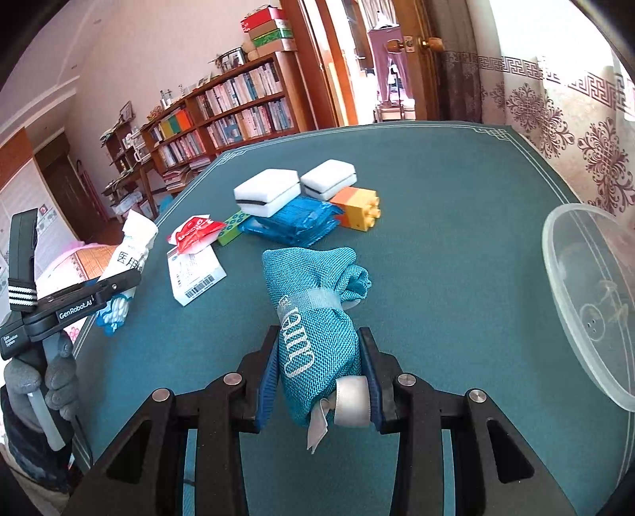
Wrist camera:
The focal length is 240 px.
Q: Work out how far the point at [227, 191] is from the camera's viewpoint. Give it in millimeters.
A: The distance from the camera to the point at [227, 191] is 418 millimeters.
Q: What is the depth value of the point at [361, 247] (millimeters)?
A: The z-distance from the camera to the point at [361, 247] is 233 millimeters.
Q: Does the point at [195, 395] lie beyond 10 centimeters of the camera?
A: no
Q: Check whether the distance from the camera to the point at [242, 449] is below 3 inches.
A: no
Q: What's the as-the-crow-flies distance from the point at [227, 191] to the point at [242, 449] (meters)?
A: The actual distance between the point at [227, 191] and the point at [242, 449] is close to 0.410 meters.
